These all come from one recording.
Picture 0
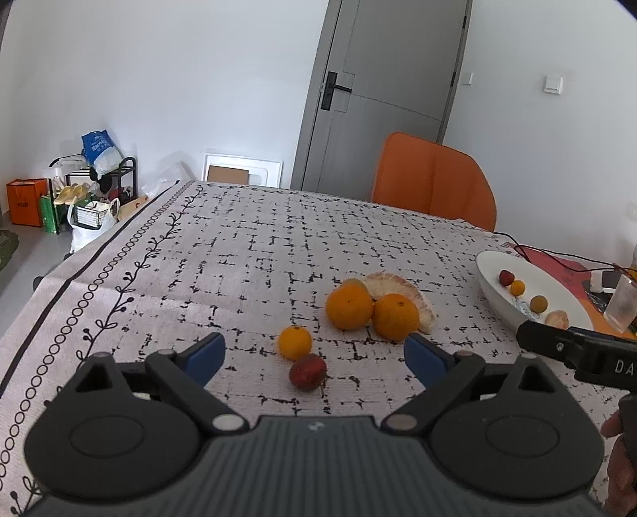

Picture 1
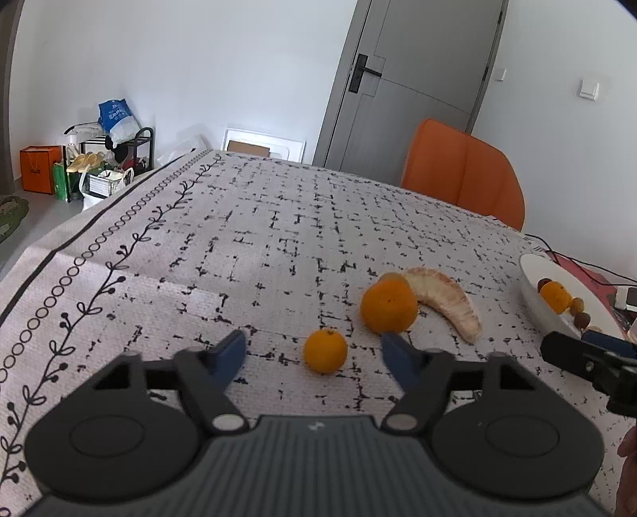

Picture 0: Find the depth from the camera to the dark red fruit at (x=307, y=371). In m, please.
0.179
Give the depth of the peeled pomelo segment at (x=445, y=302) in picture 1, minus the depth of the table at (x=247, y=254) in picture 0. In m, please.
-0.081
